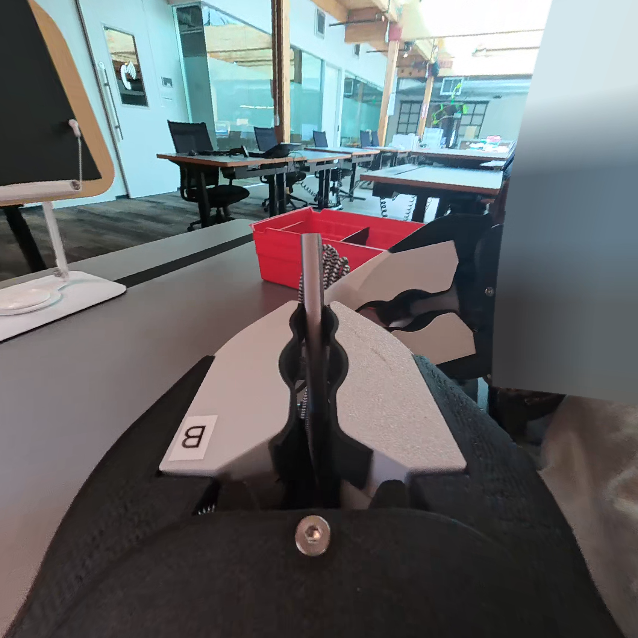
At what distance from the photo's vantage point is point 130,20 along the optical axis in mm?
4084

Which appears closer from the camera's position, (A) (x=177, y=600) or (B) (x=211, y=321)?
(A) (x=177, y=600)

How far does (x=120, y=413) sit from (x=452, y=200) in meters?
2.22

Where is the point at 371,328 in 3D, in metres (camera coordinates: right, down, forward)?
(0.019, 0.003, 0.107)

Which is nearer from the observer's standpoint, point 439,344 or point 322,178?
point 439,344

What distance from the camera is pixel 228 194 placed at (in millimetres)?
2887

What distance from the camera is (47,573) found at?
0.05m

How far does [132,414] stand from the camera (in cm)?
28.5

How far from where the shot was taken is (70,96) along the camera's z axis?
1.413ft

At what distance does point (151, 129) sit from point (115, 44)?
0.95 meters

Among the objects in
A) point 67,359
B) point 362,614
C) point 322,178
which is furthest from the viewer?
point 322,178

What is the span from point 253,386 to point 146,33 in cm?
626.0

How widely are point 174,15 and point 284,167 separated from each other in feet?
12.63

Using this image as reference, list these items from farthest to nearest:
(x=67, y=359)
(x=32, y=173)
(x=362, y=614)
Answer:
(x=32, y=173) → (x=67, y=359) → (x=362, y=614)

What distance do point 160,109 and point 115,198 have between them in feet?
5.08

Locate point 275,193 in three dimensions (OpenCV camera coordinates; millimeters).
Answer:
(-476, -1381, 3395)

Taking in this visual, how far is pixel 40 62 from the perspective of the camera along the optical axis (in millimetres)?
402

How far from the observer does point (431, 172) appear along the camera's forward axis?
2.16 meters

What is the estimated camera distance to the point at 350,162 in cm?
464.2

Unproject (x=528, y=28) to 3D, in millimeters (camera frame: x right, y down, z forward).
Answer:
(3175, -4384, 4737)

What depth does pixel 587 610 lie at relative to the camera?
1.72 inches

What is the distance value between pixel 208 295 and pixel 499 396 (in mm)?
438

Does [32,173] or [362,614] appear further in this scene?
[32,173]
